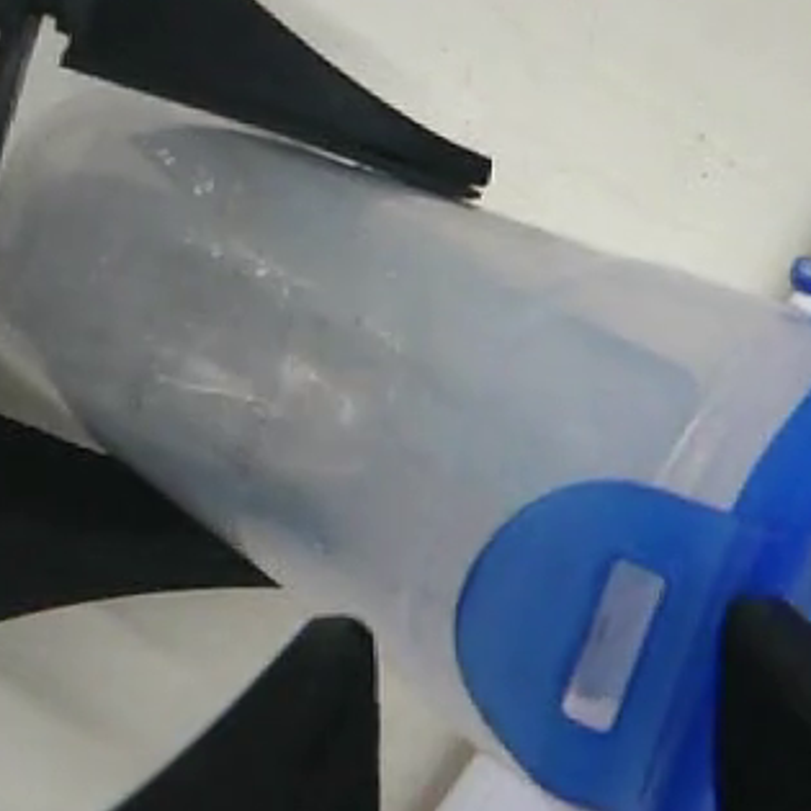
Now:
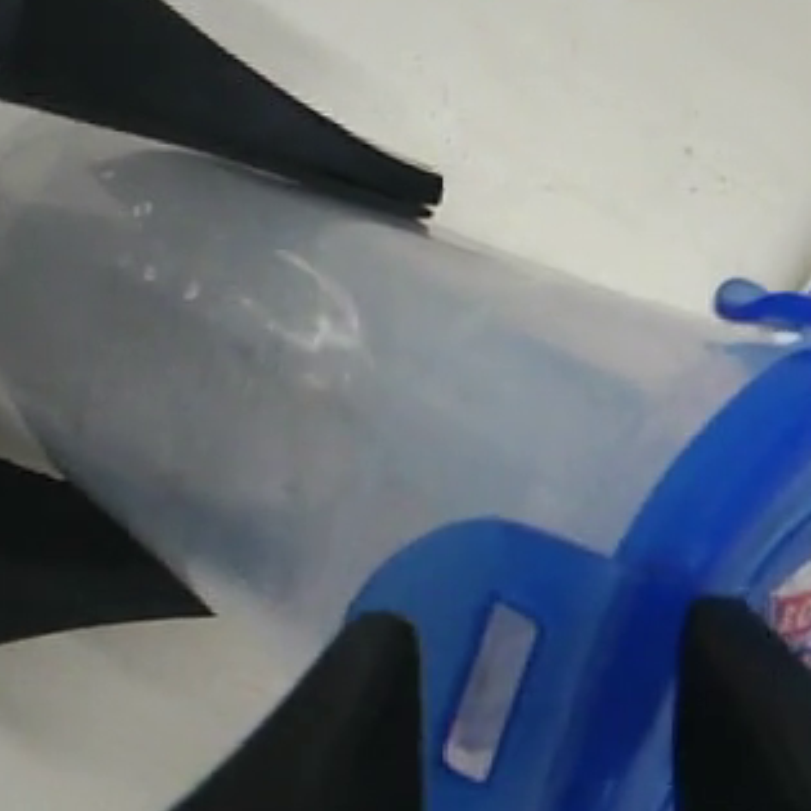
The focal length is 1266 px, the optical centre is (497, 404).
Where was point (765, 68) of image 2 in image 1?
[776, 58]
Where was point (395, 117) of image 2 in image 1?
[417, 99]
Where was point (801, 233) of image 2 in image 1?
[805, 217]
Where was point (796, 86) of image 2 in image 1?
[805, 76]
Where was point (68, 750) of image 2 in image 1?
[90, 716]
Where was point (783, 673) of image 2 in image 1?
on the gripper
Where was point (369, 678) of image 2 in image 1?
on the gripper
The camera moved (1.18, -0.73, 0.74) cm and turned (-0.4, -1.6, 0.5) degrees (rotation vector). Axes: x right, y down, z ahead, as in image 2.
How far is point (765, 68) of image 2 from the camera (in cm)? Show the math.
Match in image 1: (776, 58)
Lens distortion: small
Corrected for the turn = (776, 58) rotated by (0.4, 1.6, -0.5) degrees = (811, 44)
Disparity in x = 811 - 765 = 46 px
Pixels from centre = 811 - 497 = 314 px
Depth = (focal length * move right - pixels from centre * move ahead) / disparity = (1266 * 1.18 - 314 * 0.74) / 46 = (1493.88 - 232.36) / 46 = 1261.52 / 46 = 27.4 cm
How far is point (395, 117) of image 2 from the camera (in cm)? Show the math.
Match in image 1: (417, 99)
Lens distortion: small
Corrected for the turn = (417, 99) rotated by (0.4, 1.6, -0.5) degrees = (450, 91)
Disparity in x = 450 - 395 = 55 px
Pixels from centre = 450 - 497 = -47 px
Depth = (focal length * move right - pixels from centre * move ahead) / disparity = (1266 * 1.18 - (-47) * 0.74) / 55 = (1493.88 - (-34.78)) / 55 = 1528.66 / 55 = 27.8 cm
